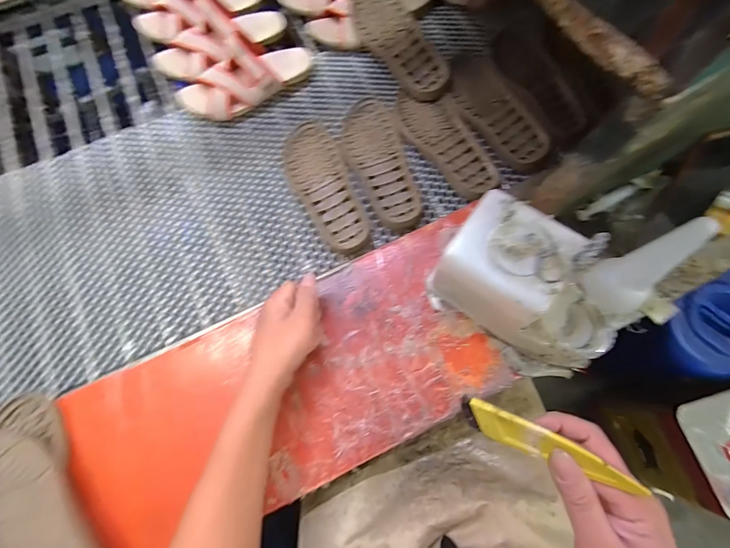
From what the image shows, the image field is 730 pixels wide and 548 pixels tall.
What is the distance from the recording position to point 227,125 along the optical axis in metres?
0.594

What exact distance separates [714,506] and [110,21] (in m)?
1.638

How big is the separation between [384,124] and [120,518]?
65.7 centimetres

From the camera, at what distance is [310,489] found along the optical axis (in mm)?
388

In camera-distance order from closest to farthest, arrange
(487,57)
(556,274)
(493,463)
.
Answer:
(556,274), (493,463), (487,57)

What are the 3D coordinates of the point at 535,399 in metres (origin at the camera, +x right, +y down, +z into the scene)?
(0.276, 0.205, 0.538)

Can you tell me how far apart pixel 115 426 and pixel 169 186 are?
1.222 feet

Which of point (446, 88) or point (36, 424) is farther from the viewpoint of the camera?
point (446, 88)

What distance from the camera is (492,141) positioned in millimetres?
554

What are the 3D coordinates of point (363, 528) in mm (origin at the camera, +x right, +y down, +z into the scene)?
(-1, 303, 395)

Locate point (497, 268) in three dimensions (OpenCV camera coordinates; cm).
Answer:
(13.3, -0.6, 33.3)

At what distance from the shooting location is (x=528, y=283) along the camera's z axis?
324 millimetres

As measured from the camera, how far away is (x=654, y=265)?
0.379 metres

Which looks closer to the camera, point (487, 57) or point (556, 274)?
point (556, 274)

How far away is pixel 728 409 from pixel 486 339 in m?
0.755

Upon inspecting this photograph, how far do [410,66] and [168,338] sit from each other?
0.603m

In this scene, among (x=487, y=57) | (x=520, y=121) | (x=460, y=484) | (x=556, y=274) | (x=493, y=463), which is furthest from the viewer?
(x=487, y=57)

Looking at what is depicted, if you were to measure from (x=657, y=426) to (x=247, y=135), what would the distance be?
1.190m

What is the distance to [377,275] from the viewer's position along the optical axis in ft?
1.503

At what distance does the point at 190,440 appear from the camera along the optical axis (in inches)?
16.57

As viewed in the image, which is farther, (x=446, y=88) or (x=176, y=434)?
(x=446, y=88)

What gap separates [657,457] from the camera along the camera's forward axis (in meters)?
0.857

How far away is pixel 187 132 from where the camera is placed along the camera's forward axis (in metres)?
0.599
